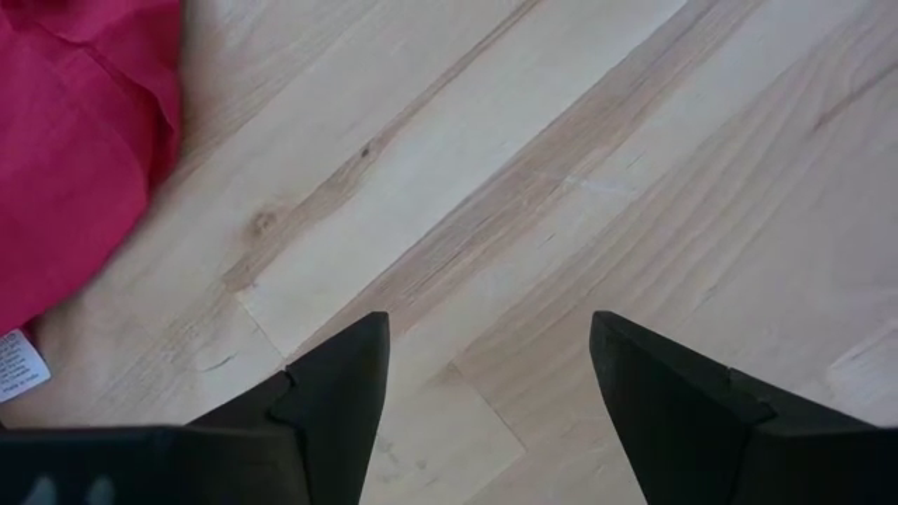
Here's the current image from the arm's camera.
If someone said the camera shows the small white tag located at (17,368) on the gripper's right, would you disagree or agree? Disagree.
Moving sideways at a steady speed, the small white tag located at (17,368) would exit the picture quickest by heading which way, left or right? Left.
